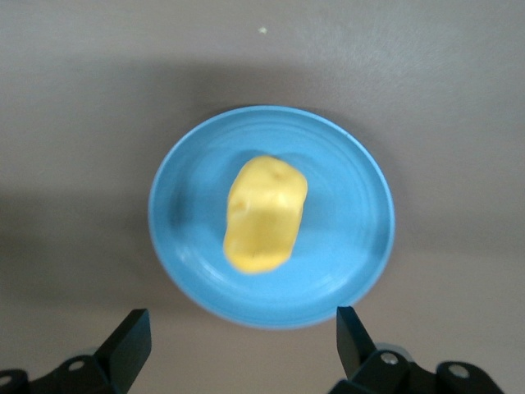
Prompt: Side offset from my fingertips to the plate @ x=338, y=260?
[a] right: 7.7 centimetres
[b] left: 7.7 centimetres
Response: [a] right: 7.7 centimetres

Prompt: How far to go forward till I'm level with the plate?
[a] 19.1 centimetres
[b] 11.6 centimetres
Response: [b] 11.6 centimetres

